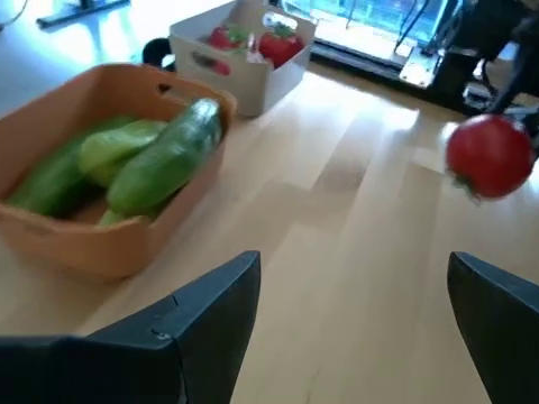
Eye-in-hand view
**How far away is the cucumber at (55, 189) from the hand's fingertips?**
roughly 294mm

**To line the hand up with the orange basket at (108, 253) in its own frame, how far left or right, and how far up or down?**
Go 160mm left and 62mm down.

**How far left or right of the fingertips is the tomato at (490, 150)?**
Around 120mm right.

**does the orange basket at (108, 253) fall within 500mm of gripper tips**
yes

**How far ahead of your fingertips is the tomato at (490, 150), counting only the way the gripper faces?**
The tomato at (490, 150) is 183mm ahead.

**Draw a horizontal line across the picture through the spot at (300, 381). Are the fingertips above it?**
Yes.

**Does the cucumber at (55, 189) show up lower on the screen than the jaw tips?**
No.

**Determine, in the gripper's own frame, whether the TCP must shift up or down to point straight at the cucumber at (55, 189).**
It's down.

